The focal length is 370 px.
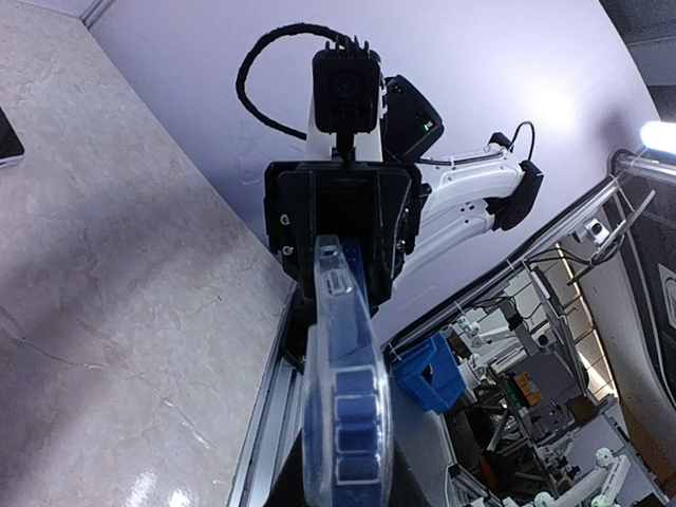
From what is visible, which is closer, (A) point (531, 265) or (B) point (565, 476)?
(A) point (531, 265)

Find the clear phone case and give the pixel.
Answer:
(343,401)

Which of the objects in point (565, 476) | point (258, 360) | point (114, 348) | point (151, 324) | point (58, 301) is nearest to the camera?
point (58, 301)

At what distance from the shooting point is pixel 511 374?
3704 mm

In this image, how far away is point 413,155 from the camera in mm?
301

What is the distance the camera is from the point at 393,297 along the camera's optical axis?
2.628ft

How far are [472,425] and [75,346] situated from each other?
163.32 inches

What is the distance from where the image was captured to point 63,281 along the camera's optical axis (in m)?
0.25

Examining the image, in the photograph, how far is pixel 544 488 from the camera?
2.44 metres

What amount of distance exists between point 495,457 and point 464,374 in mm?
2270

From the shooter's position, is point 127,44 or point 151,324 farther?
point 127,44

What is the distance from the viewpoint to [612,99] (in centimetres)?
64.1

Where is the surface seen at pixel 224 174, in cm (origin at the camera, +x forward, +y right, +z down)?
(71.1, -22.9, -15.8)

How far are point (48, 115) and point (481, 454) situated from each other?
3831 millimetres

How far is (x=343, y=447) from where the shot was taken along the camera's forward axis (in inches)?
2.00

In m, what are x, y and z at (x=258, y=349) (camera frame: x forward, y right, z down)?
(0.447, -0.100, 0.118)

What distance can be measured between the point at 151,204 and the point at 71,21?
1.544 ft

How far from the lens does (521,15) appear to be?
593mm
